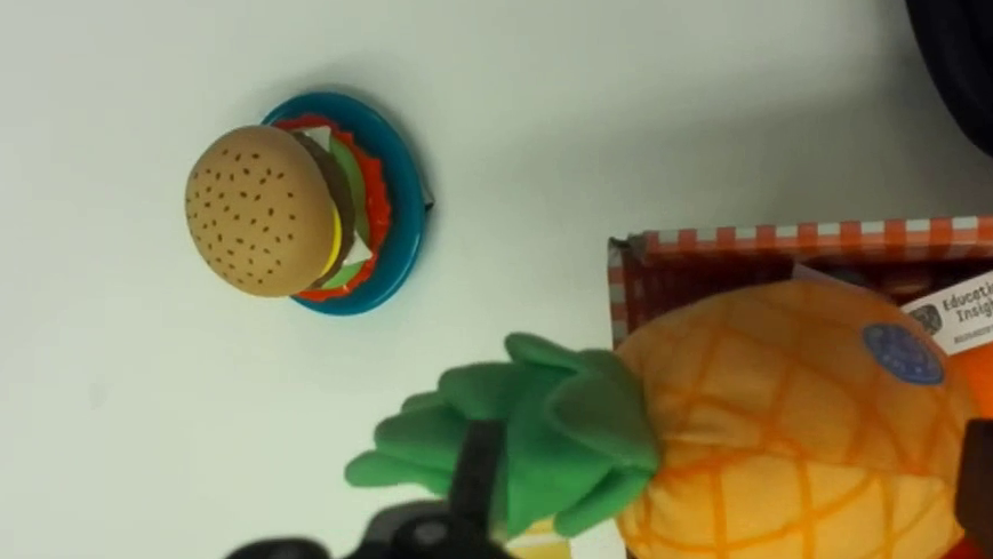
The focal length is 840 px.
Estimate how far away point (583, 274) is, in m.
0.34
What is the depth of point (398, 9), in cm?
34.7
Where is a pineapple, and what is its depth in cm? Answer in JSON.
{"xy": [758, 432], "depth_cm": 18.7}
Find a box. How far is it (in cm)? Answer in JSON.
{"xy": [677, 270], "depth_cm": 26.3}
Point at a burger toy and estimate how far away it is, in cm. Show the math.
Pixel: (305, 192)
Edge pixels: (192, 167), (423, 227)
Size in pixels = √((423 - 192)² + (227 - 167)²) = 239 px
Real size ≈ 9.1 cm
Distance from the camera = focal length × real size / size in pixels = 840 × 9.1 / 239 = 32.0 cm
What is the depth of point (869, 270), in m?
0.29
